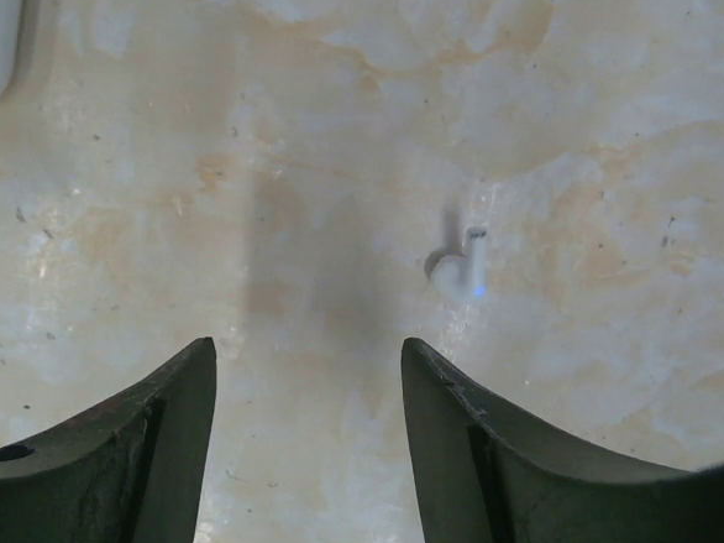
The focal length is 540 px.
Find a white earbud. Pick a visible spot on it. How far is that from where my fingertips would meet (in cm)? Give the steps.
Where the fingertips would meet: pixel (309, 348), depth ≈ 14.9 cm
White earbud: pixel (460, 271), depth ≈ 18.9 cm
Ahead = object depth - fingertip depth = 18.9 - 14.9 = 4.0 cm
Right of the fingertips ≈ 5.2 cm
Down from the fingertips ≈ -2.2 cm
Distance = √(ahead² + right² + down²) = √(4.0² + 5.2² + (-2.2)²) = 6.9 cm
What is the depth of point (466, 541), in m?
0.078
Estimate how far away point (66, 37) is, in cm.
17.5
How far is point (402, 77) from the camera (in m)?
0.175
